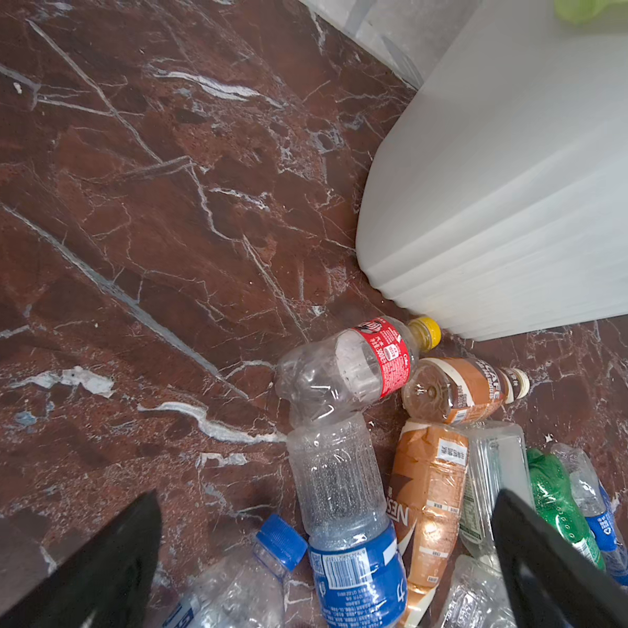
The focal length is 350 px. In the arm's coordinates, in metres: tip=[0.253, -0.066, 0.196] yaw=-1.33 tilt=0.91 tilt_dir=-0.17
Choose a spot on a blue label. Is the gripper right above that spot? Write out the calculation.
Blue label: at (360, 581)
Going straight down, the gripper lands at: (201, 476)
Offset right in the picture ≈ 0.093 m
Offset up in the picture ≈ -0.057 m
Picture right, in the arm's axes = (cos(yaw), sin(yaw)) = (cos(-1.33), sin(-1.33)) = (0.238, -0.971)
Picture up, in the arm's axes = (-sin(yaw), cos(yaw)) = (0.971, 0.238)
Move = offset right × picture right + offset up × picture up = 0.093 × (0.238, -0.971) + (-0.057) × (0.971, 0.238) = (-0.033, -0.104) m
New position = tip + move = (0.253, -0.066) + (-0.033, -0.104) = (0.220, -0.170) m
Length of the move = √((-0.033)² + (-0.104)²) = 0.109 m
Lined up (within 0.02 m)? 0.109 ≥ 0.02, so no
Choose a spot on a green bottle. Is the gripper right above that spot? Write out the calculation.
Green bottle: at (556, 506)
Going straight down, the gripper lands at: (201, 476)
Offset right in the picture ≈ 0.311 m
Offset up in the picture ≈ -0.032 m
Picture right, in the arm's axes = (cos(yaw), sin(yaw)) = (cos(-1.33), sin(-1.33)) = (0.238, -0.971)
Picture up, in the arm's axes = (-sin(yaw), cos(yaw)) = (0.971, 0.238)
Move = offset right × picture right + offset up × picture up = 0.311 × (0.238, -0.971) + (-0.032) × (0.971, 0.238) = (0.043, -0.310) m
New position = tip + move = (0.253, -0.066) + (0.043, -0.310) = (0.296, -0.376) m
Length of the move = √(0.043² + (-0.310)²) = 0.313 m
Lined up (within 0.02 m)? 0.313 ≥ 0.02, so no
